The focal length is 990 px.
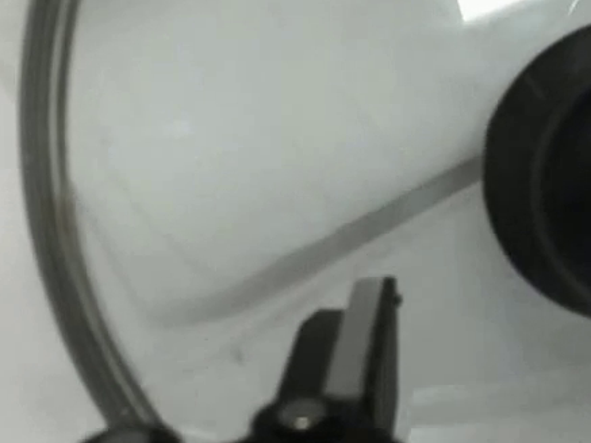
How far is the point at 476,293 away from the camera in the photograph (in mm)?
228

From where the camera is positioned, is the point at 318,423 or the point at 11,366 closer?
the point at 318,423

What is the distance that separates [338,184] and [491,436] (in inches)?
2.79

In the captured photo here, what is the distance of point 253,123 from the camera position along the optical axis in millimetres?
228

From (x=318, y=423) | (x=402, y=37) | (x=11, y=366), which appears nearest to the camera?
(x=318, y=423)

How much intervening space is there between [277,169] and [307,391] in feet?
0.352

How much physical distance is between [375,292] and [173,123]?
96mm

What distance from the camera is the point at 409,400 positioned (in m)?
0.235

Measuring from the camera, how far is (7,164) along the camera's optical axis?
23.7cm

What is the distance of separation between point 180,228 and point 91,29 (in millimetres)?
48

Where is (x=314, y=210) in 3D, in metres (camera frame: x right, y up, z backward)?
(0.005, 0.003, -0.229)

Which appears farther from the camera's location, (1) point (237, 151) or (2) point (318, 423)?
(1) point (237, 151)

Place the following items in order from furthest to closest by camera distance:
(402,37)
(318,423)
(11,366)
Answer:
1. (11,366)
2. (402,37)
3. (318,423)

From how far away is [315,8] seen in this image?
221 millimetres

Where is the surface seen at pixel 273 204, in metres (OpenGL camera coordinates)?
(-0.004, 0.004, -0.231)

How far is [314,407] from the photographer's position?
11.7 cm

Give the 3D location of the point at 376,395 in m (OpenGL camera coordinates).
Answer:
(0.010, -0.022, -0.126)

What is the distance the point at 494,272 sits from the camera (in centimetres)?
22.6

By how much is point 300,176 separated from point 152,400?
0.064 metres

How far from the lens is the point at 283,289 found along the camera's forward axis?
0.234 m

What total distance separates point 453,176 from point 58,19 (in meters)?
0.093

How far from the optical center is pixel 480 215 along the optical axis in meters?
0.224
